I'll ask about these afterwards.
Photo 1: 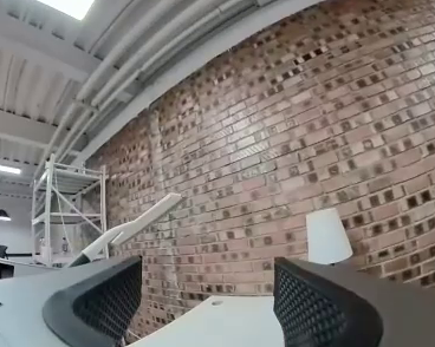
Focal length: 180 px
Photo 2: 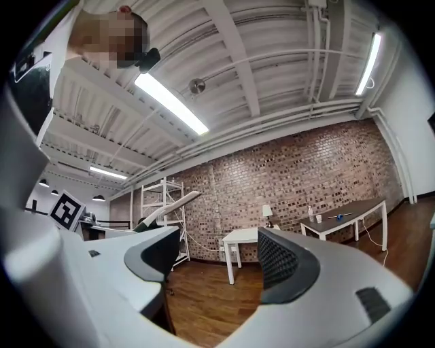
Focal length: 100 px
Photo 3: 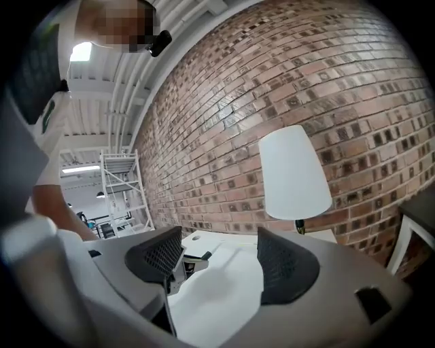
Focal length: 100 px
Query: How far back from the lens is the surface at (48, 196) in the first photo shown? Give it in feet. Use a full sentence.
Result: The picture puts the surface at (48, 196) in the first photo shown at a depth of 3.9 ft.
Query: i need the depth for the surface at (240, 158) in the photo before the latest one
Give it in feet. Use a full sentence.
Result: Relative to the camera, the surface at (240, 158) in the photo before the latest one sits at a depth of 7.2 ft.
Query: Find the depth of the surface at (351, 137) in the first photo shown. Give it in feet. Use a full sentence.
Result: From the lens, the surface at (351, 137) in the first photo shown is about 2.4 ft away.
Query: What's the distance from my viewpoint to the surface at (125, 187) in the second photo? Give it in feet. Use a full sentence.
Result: Seen from the camera, the surface at (125, 187) in the second photo lies at a depth of 13.2 ft.
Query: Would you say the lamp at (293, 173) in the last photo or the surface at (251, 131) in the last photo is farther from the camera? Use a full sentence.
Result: Ranking the lamp at (293, 173) in the last photo and the surface at (251, 131) in the last photo by depth, the farther comes out as the surface at (251, 131) in the last photo.
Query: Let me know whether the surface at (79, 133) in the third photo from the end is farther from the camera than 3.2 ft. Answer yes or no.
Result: yes
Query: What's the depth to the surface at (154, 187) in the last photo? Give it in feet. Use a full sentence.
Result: Looking through the camera, the surface at (154, 187) in the last photo is about 4.0 ft away.
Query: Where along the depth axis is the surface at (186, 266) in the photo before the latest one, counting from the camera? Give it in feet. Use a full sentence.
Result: In camera coordinates, the surface at (186, 266) in the photo before the latest one has a depth of 5.7 ft.
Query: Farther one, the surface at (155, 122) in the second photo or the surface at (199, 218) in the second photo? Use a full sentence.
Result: Depth comparison of the surface at (155, 122) in the second photo and the surface at (199, 218) in the second photo: the farther is the surface at (199, 218) in the second photo.
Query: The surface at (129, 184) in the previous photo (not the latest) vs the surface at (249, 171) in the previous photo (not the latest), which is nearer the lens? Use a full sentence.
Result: The surface at (129, 184) in the previous photo (not the latest) and the surface at (249, 171) in the previous photo (not the latest) differ in depth, and the closer of them is the surface at (249, 171) in the previous photo (not the latest).
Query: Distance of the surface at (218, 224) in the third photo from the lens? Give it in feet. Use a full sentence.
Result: The z-distance from the camera to the surface at (218, 224) in the third photo is 2.0 ft.
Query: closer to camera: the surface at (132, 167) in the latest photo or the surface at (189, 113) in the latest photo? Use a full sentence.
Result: Out of the surface at (132, 167) in the latest photo and the surface at (189, 113) in the latest photo, closest to the camera is the surface at (189, 113) in the latest photo.
